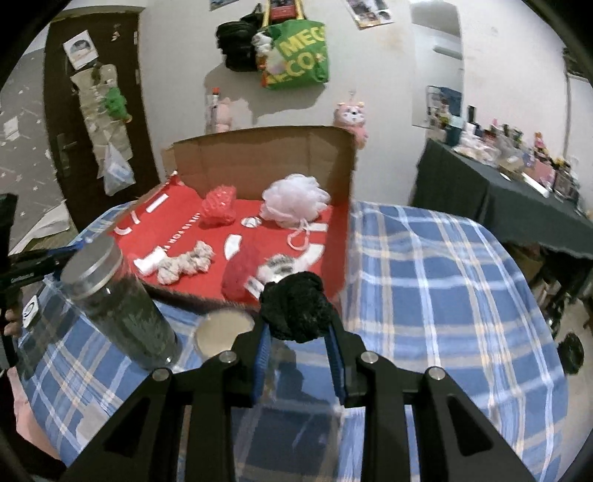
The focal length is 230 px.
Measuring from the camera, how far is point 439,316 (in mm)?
202

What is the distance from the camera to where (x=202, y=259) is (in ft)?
0.859

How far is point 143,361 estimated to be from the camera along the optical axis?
15.2 cm

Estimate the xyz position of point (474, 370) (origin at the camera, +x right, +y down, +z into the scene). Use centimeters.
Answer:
(16.9, 10.8, 14.7)

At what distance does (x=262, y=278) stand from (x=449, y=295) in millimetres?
217

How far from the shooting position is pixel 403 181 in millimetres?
1165

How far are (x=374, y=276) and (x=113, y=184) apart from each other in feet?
4.734

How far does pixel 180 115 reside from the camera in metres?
1.132

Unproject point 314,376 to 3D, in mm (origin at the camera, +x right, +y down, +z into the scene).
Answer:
(14, 99, 171)

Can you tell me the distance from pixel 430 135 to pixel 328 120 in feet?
1.860

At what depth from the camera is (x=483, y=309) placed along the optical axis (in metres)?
0.196

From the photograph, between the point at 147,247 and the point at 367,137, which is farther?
the point at 367,137

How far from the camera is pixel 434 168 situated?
89.3 cm

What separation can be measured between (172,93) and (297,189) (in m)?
1.475

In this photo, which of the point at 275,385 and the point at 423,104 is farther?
the point at 423,104

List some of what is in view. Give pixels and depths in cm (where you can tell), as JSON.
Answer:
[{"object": "green shopping bag", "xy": [297, 55]}, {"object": "black fuzzy ball", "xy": [297, 307], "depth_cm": 10.5}, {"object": "small glass jar", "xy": [224, 330]}, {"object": "metal lid", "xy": [92, 264]}]

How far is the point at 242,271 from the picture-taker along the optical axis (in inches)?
8.80

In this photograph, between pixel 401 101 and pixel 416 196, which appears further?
pixel 416 196
